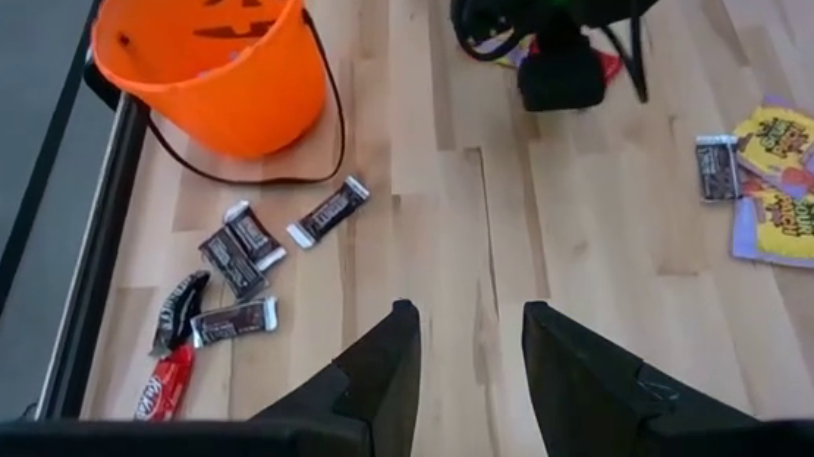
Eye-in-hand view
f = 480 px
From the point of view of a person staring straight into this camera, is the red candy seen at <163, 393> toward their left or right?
Right

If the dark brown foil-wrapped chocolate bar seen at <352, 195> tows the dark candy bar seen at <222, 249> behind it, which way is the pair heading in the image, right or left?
Right

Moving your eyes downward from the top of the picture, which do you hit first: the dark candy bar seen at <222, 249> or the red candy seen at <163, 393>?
The dark candy bar

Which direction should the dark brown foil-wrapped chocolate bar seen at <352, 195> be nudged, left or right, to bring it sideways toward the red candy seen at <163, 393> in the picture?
Left

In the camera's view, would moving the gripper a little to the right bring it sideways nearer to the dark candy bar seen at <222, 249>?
No

